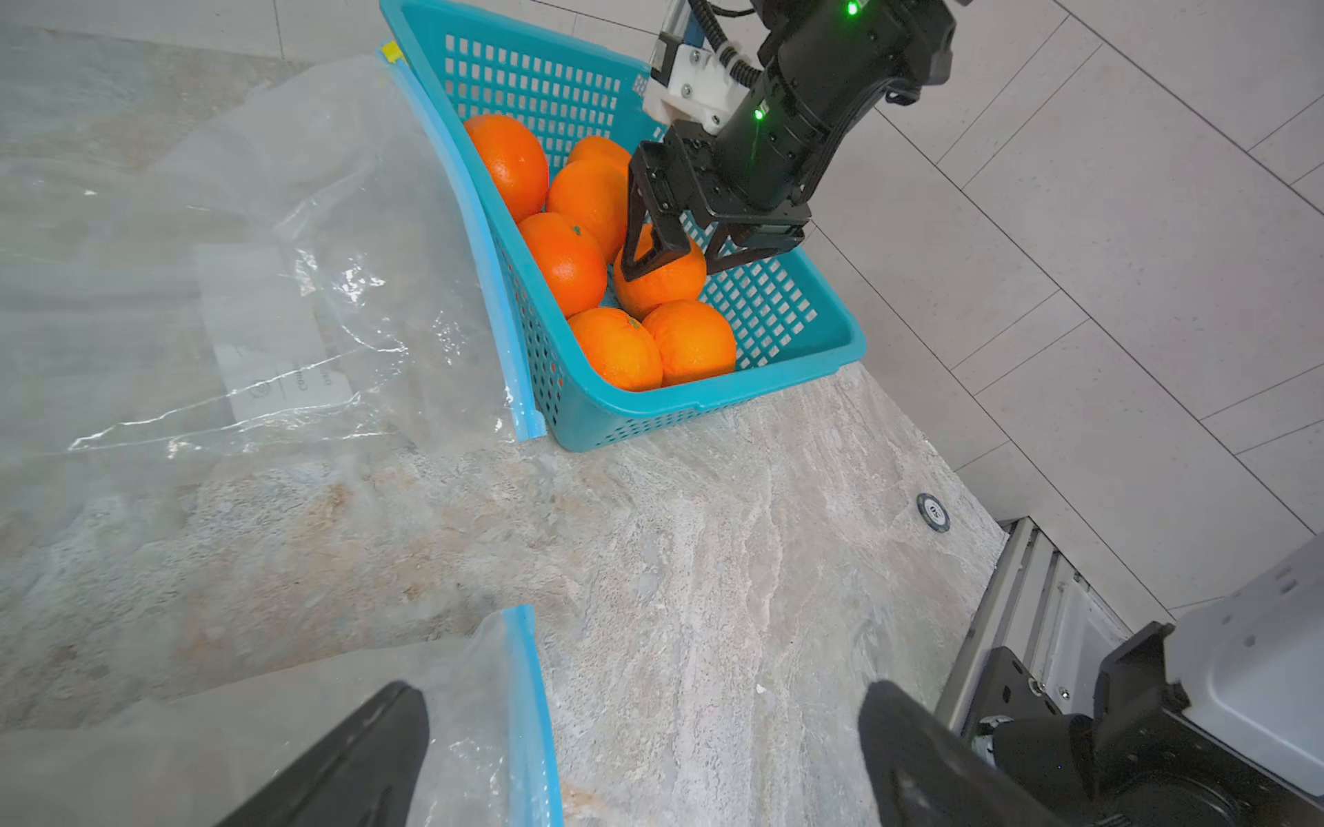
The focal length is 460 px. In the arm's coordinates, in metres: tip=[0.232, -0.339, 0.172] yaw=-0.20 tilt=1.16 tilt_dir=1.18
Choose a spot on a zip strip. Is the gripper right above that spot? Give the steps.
Zip strip: pixel (534, 715)
Spot straight below the gripper: (504, 751)
Offset right in the picture ≈ 0.009 m
Offset up in the picture ≈ 0.012 m
Picture right, in the arm's axes = (cos(yaw), sin(yaw)) = (cos(-0.20), sin(-0.20)) = (0.980, -0.199)
Picture up, in the arm's axes = (-sin(yaw), cos(yaw)) = (0.199, 0.980)
Move = offset right * picture right + offset up * picture up = 0.009 * (0.980, -0.199) + 0.012 * (0.199, 0.980) = (0.011, 0.010) m
New position = tip + move = (0.232, -0.339) + (0.011, 0.010) = (0.243, -0.329) m
Distance to move = sqrt(0.011^2 + 0.010^2) = 0.015 m
Lined up (within 0.02 m)? 0.015 < 0.02, so yes
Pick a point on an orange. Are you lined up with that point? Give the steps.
Orange: pixel (662, 282)
Spot straight below the gripper: (504, 751)
Offset right in the picture ≈ 0.049 m
Offset up in the picture ≈ 0.263 m
Picture right, in the arm's axes = (cos(yaw), sin(yaw)) = (cos(-0.20), sin(-0.20)) = (0.980, -0.199)
Picture up, in the arm's axes = (-sin(yaw), cos(yaw)) = (0.199, 0.980)
Move = offset right * picture right + offset up * picture up = 0.049 * (0.980, -0.199) + 0.263 * (0.199, 0.980) = (0.100, 0.248) m
New position = tip + move = (0.232, -0.339) + (0.100, 0.248) = (0.332, -0.091) m
Distance to move = sqrt(0.100^2 + 0.248^2) = 0.267 m
Lined up (within 0.02 m)? 0.267 >= 0.02, so no
